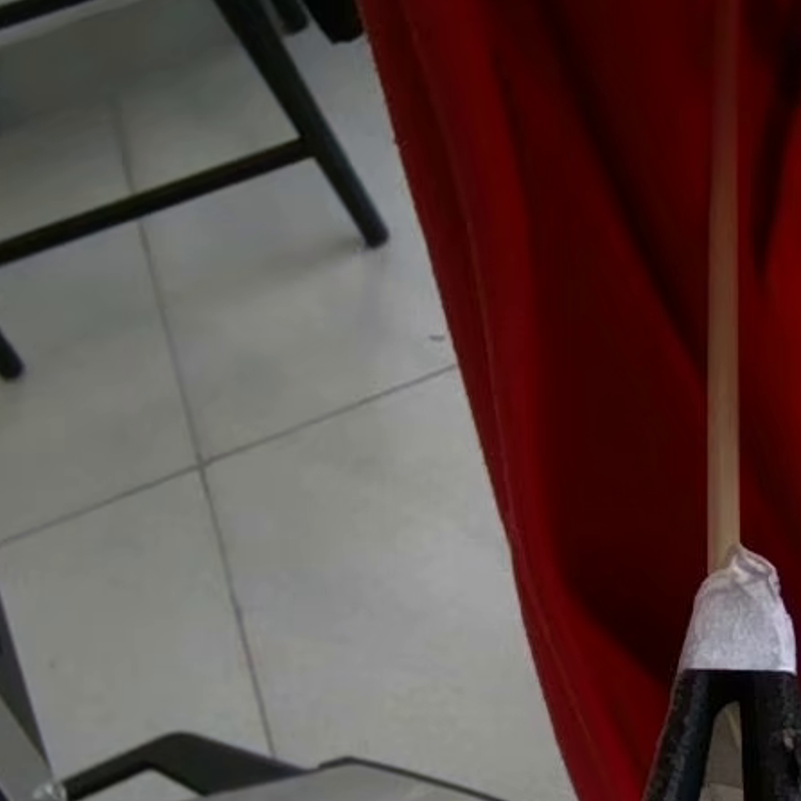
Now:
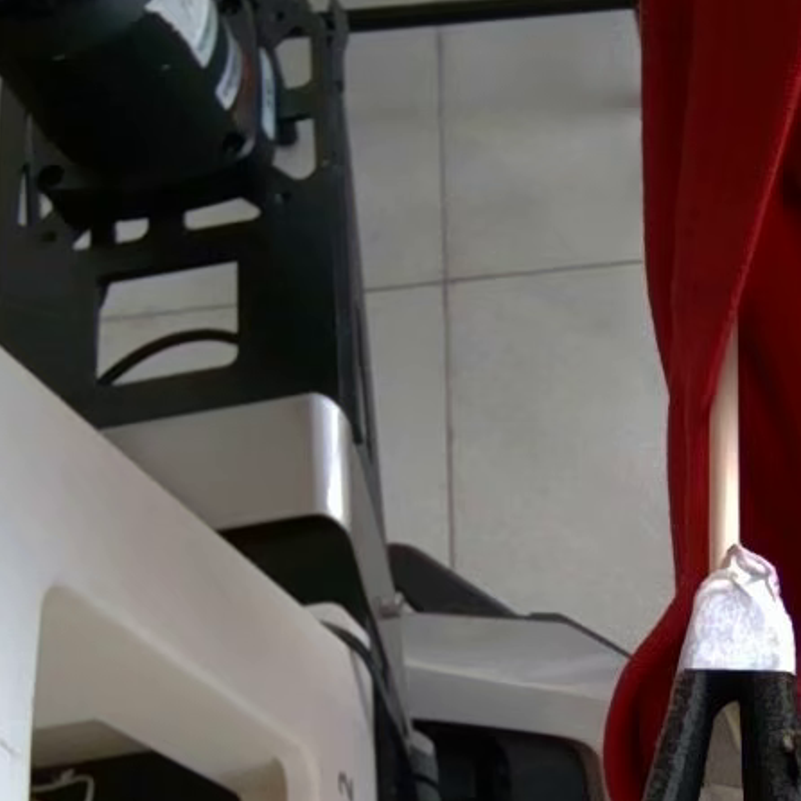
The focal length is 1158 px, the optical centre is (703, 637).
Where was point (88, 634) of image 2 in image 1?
out of view
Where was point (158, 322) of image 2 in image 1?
out of view
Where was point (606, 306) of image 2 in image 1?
[364, 444]
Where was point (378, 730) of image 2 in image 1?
out of view
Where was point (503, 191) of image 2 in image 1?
[238, 362]
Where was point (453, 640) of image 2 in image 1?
out of view
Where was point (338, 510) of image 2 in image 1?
out of view
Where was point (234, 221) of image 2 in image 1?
out of view
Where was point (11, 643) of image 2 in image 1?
out of view
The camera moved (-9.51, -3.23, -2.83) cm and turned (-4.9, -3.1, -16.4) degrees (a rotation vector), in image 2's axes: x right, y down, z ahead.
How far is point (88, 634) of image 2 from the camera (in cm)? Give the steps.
In image 1: out of view, so can't triangulate
Depth by eye ≈ 26.1 cm
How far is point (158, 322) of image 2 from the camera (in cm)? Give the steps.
In image 1: out of view, so can't triangulate
Depth by eye ≈ 48.6 cm
